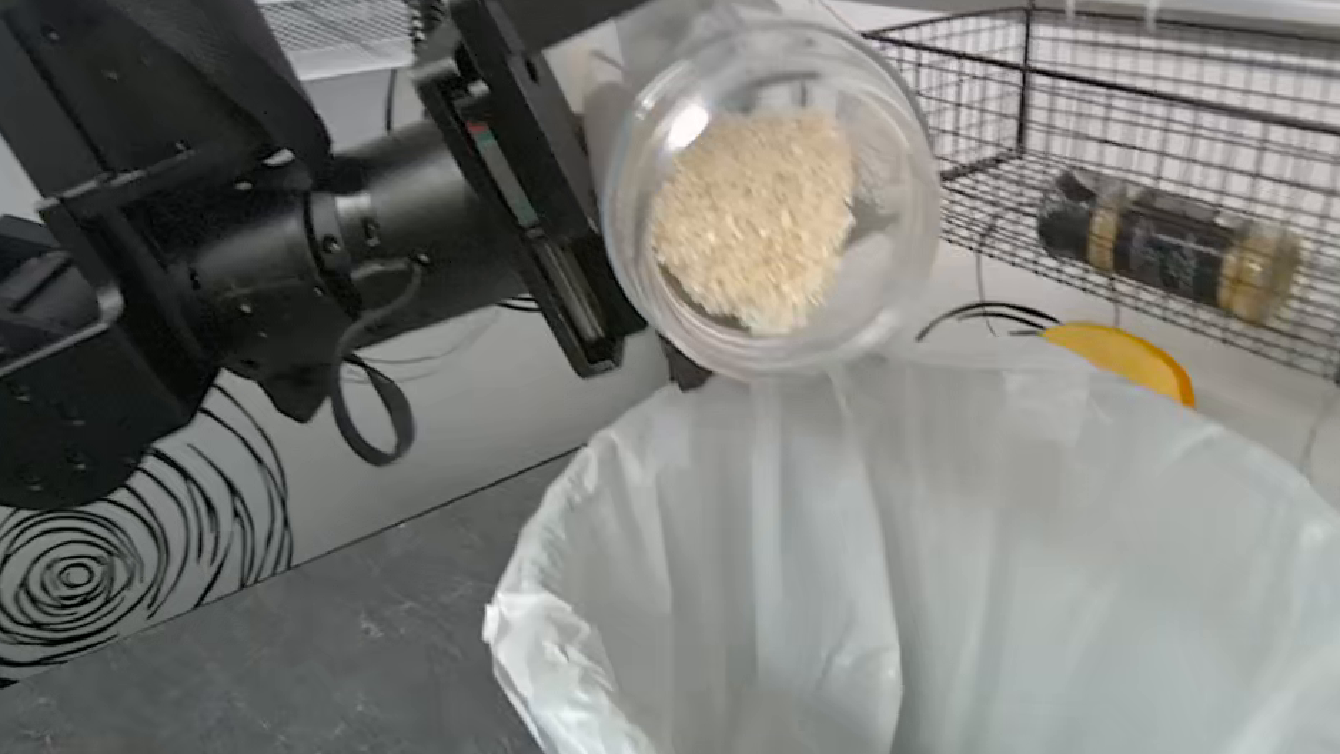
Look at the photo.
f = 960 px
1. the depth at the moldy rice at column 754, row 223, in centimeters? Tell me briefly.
The moldy rice at column 754, row 223 sits 22.6 cm from the camera.
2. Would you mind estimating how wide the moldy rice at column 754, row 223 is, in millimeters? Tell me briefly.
The physical width of the moldy rice at column 754, row 223 comes out to 44 mm.
